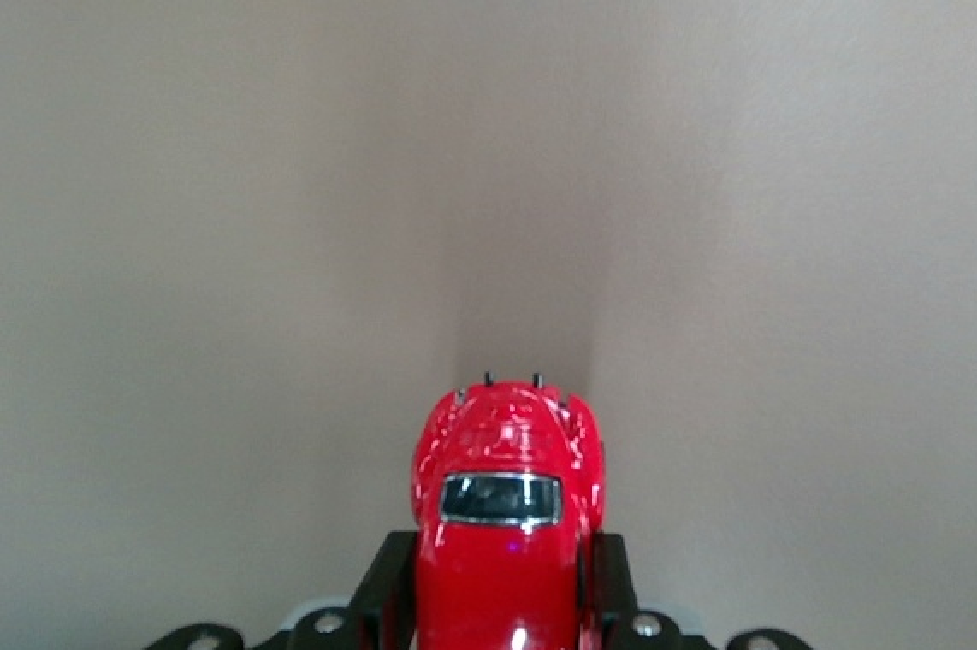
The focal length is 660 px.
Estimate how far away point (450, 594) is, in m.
0.137
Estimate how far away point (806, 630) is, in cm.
18.5
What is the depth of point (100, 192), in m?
0.197
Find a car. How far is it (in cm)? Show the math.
Position in the image: (507, 472)
Endpoints: (416, 556), (591, 556)
Span in the image = 591 − 416 = 175 px
True span ≈ 3.8 cm
Depth = focal length × true span ÷ span in the image = 660 × 3.8 ÷ 175 = 14.3 cm
